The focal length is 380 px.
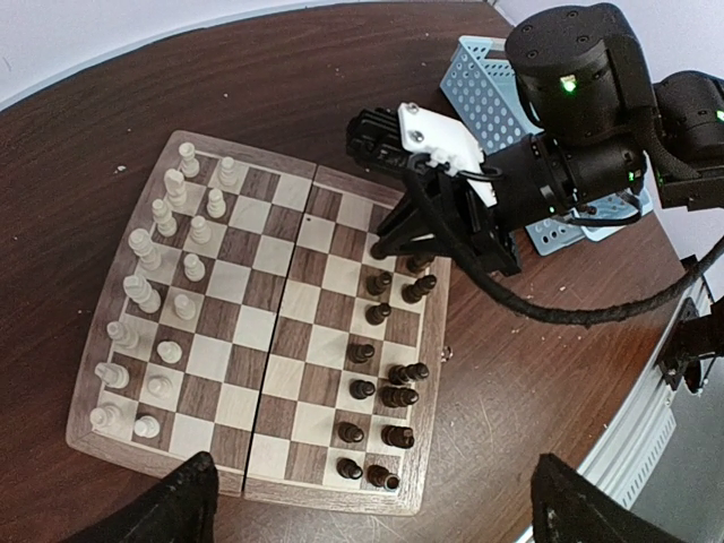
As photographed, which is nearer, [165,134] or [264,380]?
[264,380]

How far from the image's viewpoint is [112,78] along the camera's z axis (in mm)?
323

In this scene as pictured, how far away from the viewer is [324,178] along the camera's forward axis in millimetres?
338

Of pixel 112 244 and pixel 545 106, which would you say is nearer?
pixel 545 106

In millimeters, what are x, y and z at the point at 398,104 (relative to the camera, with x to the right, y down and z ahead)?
(33, -219, 433)

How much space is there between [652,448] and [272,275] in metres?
0.549

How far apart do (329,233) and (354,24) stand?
0.362 m

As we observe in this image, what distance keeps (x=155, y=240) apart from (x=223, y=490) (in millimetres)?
200

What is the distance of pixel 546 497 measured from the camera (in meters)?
0.082

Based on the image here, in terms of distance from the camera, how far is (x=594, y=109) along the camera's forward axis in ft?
0.518

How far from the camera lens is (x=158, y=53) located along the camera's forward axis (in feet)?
1.153

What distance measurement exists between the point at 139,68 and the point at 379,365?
42.2cm

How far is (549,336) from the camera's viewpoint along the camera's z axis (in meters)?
0.401

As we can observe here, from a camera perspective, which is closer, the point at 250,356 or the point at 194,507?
the point at 194,507

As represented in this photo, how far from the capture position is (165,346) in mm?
232

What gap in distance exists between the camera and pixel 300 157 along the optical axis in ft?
1.201

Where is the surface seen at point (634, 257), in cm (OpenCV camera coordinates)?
(41.7, -4.1, 50.9)

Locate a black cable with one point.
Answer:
(588, 316)

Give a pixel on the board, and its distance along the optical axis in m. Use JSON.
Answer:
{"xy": [284, 318], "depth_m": 0.289}
